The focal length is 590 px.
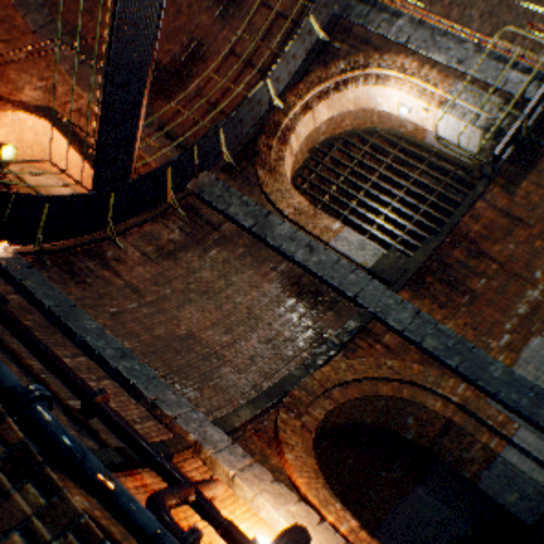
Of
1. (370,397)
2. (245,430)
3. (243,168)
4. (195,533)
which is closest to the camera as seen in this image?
(195,533)

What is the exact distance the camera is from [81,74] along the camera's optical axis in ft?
46.9

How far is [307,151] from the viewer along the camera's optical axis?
17.3 meters

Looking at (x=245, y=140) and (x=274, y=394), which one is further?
(x=245, y=140)

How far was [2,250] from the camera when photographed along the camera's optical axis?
960cm

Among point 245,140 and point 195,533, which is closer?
point 195,533

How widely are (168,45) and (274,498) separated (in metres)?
12.0

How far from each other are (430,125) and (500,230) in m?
3.17

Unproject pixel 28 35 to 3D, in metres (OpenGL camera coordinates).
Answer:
(-5.82, 5.55, -13.95)

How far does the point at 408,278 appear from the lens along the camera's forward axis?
12.4m

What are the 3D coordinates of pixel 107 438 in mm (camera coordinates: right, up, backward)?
(-1945, -1966, -6574)

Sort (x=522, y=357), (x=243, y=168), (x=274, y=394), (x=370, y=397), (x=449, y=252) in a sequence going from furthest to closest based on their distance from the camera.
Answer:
(x=243, y=168), (x=449, y=252), (x=522, y=357), (x=370, y=397), (x=274, y=394)

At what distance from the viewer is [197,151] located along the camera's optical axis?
1326 centimetres

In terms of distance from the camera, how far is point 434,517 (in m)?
12.4

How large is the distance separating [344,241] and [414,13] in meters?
5.03

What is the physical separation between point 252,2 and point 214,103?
264 centimetres

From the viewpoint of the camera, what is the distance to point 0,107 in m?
12.9

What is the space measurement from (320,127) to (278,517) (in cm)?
1189

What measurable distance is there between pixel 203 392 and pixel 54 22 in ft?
33.6

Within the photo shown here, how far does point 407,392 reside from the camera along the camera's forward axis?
1089 cm

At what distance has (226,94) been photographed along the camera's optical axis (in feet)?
49.6

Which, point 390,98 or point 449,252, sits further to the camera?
point 390,98

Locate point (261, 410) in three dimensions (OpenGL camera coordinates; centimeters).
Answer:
(-19, -224, -929)
